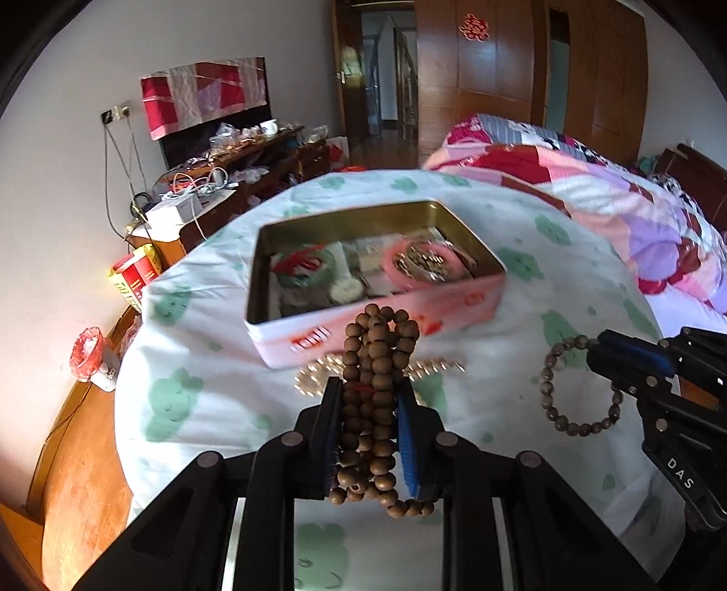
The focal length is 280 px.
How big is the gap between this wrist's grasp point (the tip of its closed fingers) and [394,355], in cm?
2.5

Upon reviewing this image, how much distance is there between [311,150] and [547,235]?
1.744 metres

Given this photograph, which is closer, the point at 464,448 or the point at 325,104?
the point at 464,448

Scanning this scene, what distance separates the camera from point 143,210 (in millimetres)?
969

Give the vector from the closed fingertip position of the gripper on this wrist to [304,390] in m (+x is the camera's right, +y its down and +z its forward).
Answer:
(-0.042, 0.018, 0.053)

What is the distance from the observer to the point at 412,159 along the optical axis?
272.3cm

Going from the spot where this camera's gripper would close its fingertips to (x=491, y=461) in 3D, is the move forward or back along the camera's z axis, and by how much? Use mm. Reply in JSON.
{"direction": "back", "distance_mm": 63}

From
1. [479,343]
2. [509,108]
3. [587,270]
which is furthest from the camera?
[509,108]

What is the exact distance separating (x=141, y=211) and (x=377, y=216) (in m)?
1.345

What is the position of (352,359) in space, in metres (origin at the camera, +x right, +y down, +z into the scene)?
(-0.006, 0.020, 0.121)

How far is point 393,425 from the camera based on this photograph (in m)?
0.103

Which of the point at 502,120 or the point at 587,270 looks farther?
the point at 502,120

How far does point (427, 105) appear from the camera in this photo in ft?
7.607

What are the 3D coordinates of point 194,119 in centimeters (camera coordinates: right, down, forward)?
(-86.3, -97.1, 94.9)

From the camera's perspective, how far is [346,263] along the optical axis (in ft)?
0.935

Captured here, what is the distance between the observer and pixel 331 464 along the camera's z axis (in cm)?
7.7

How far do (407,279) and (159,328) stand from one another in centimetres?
23.8

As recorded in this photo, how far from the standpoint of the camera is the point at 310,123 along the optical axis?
2.103 m

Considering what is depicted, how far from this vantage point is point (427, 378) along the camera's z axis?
188mm

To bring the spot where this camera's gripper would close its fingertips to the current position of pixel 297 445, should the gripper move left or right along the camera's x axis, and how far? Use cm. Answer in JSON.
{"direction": "left", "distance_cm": 1.9}

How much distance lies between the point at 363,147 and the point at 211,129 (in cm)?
238.5

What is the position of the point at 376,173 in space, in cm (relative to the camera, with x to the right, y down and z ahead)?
(1.8, -25.0, 45.9)

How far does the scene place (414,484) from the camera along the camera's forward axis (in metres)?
0.064

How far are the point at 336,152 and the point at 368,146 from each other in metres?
1.039

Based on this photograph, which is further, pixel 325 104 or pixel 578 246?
pixel 325 104

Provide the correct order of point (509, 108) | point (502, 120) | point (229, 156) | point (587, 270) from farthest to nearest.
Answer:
point (509, 108)
point (502, 120)
point (229, 156)
point (587, 270)
